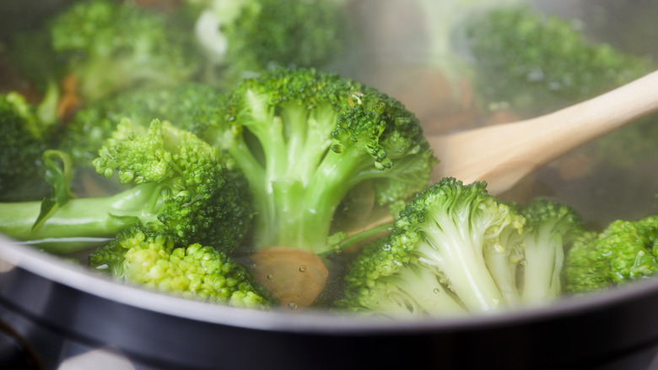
- From this vantage point, how far off is the point at (285, 242)? Report lengths in cm. Format: JSON
- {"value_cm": 22.3}
- Tell me the distance between the broccoli crown @ (316, 149) and the green broccoli @ (461, 255). Report lengths in cm. Format: JSON
- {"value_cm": 5.3}
- I'd like to know the distance between the point at (285, 242) and the point at (271, 133). Report lengths in cm. Format: JSON
- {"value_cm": 3.3}
- What's the distance to the broccoli crown @ (316, 149) from the camera position? Report lengths in cm. Format: JSON
- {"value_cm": 22.6}
